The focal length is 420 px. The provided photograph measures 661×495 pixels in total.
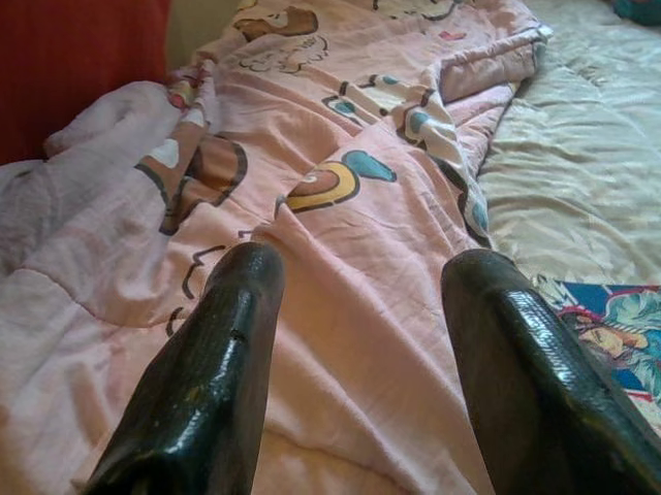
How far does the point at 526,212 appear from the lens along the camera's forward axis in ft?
1.425

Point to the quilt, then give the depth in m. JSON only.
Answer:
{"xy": [341, 207], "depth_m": 0.301}

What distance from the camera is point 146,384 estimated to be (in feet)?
0.202

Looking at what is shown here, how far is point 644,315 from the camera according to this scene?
12.74 inches

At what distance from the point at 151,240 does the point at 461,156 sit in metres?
0.281

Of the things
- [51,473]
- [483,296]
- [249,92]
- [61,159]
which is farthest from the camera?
[249,92]

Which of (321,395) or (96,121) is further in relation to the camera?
(96,121)

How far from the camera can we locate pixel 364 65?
0.670m

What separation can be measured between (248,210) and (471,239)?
199 millimetres

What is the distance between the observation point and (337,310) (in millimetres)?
251

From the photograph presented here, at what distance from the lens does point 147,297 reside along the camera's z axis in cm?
30.2

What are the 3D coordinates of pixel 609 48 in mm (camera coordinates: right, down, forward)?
(564, -401, 837)

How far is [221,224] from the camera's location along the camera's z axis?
0.359m

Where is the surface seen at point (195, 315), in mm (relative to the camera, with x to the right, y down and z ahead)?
(-23, 12, 71)

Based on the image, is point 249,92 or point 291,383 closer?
point 291,383

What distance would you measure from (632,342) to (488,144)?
28.5 centimetres

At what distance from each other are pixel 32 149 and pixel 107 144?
0.126 meters

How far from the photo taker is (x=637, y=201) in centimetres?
46.0
